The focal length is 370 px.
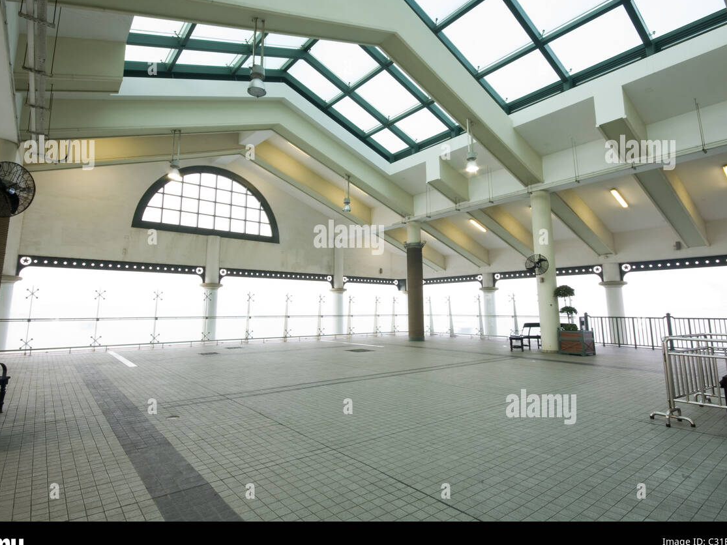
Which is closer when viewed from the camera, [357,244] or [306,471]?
[306,471]

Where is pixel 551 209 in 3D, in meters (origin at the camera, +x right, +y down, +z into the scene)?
(6.74, -2.28, 13.77)

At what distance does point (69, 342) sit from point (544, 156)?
54.9ft

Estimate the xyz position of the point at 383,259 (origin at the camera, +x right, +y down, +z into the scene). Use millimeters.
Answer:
(1113, -808, 22149)

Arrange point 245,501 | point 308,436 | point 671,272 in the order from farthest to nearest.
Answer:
point 671,272
point 308,436
point 245,501

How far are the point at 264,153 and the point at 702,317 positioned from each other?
16.9 metres

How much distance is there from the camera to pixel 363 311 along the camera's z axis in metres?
20.9

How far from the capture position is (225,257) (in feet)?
53.1

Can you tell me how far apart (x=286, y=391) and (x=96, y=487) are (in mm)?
3563

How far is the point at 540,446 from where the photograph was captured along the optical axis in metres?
3.72

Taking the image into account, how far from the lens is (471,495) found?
8.80 ft

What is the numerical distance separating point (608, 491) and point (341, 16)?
841cm

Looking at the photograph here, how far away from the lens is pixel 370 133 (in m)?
14.5

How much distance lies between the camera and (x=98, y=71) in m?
7.15

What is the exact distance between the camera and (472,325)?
1990 cm

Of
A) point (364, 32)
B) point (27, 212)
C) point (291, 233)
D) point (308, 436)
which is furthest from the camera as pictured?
point (291, 233)

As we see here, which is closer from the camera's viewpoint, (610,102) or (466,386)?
(466,386)

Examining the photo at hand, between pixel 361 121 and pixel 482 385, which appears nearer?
pixel 482 385

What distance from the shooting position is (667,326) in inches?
520

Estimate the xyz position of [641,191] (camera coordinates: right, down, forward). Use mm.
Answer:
(9151, -2675, 12734)

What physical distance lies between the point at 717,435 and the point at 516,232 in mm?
13412

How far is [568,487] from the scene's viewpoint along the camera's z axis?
9.25 feet

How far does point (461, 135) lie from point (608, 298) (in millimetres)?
9038
